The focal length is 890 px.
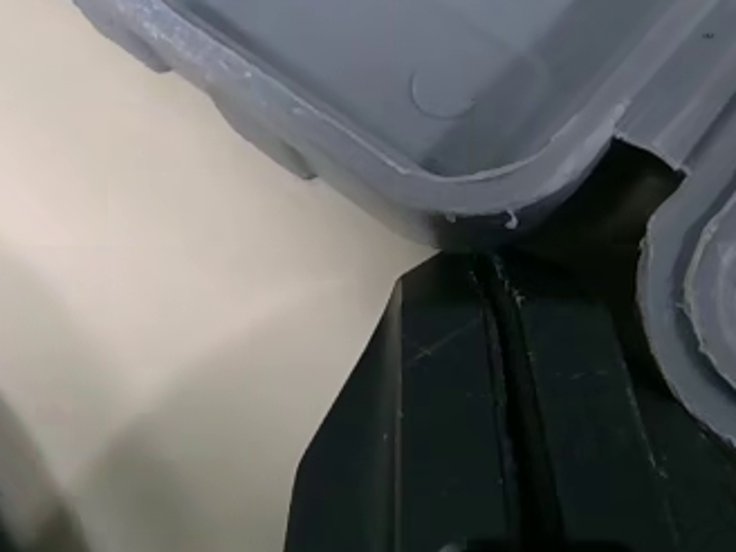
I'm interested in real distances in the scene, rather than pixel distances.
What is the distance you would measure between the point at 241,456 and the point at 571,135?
0.155ft

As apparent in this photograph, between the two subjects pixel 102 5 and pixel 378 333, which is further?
pixel 102 5

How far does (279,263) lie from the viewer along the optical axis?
0.326 feet

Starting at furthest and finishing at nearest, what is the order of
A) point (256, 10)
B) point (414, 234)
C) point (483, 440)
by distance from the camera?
1. point (256, 10)
2. point (414, 234)
3. point (483, 440)

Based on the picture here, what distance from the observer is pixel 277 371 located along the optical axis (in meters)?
0.096

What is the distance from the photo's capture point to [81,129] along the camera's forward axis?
0.109 meters

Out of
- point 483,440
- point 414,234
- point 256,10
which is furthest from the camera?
point 256,10

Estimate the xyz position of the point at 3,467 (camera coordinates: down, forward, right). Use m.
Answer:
(0.021, 0.098, -0.039)

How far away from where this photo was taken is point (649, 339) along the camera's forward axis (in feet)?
0.242

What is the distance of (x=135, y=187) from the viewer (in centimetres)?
10.6

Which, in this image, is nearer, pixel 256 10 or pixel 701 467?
pixel 701 467

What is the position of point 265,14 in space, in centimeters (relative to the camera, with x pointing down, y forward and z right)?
(-3.3, 10.9, -1.3)

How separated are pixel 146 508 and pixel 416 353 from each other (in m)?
0.041

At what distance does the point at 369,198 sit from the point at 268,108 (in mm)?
15

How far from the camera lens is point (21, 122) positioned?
0.111 m

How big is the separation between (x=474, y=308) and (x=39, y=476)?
2.06 inches

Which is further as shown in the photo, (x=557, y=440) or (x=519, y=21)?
(x=519, y=21)

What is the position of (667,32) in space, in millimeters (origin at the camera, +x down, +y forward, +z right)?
(-24, 83, 29)

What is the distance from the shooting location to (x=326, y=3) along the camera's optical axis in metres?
0.109

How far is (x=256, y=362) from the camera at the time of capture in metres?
0.097

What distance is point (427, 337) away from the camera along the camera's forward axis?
72 mm
